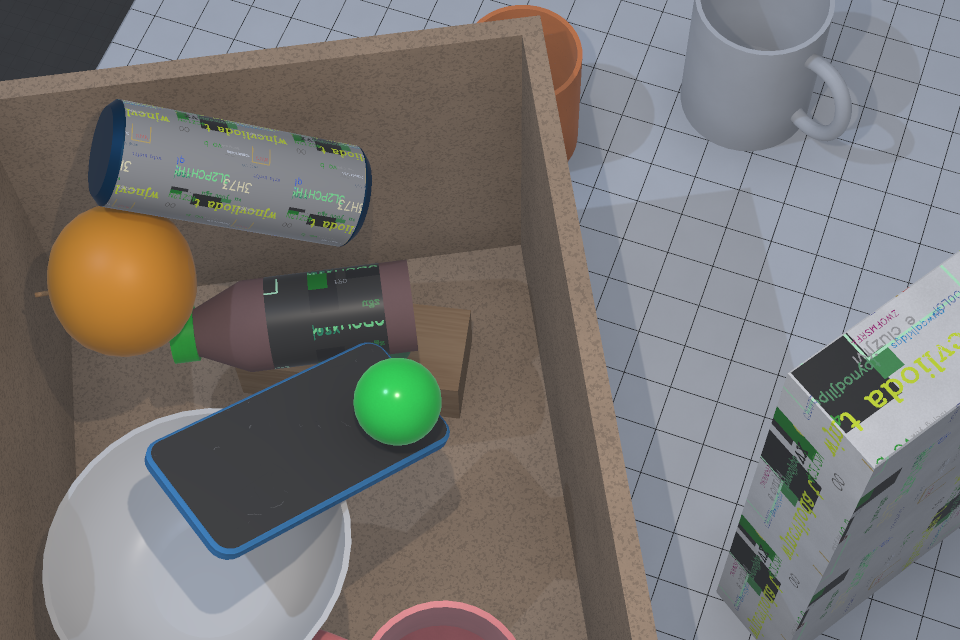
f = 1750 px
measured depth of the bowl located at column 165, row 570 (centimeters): 88
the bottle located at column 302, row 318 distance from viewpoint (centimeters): 91
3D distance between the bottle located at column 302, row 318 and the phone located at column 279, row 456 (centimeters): 9
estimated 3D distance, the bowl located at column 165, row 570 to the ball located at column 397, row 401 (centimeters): 15
